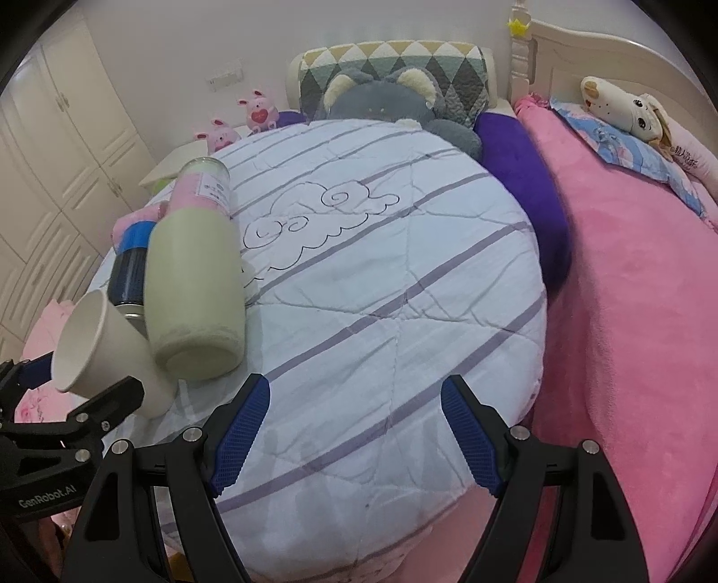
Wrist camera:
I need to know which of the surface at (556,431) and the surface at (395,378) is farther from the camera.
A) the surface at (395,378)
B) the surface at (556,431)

B) the surface at (556,431)

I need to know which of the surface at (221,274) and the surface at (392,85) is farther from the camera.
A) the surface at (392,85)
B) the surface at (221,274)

A) the surface at (392,85)

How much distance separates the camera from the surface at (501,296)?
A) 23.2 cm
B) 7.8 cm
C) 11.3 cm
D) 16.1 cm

D) 16.1 cm

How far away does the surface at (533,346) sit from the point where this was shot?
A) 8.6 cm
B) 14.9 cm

B) 14.9 cm

